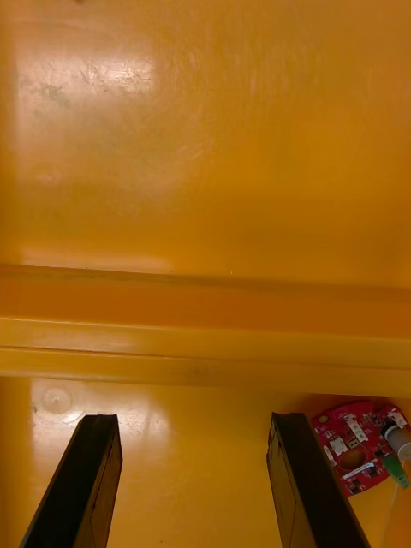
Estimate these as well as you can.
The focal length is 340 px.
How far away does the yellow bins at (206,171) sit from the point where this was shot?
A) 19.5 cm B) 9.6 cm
A)
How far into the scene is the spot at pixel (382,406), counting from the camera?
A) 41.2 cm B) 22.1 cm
B)
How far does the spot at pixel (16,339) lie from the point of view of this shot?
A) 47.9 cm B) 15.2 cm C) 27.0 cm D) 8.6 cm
B)
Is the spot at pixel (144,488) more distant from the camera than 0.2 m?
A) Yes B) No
A)
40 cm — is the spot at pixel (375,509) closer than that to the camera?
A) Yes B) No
A)
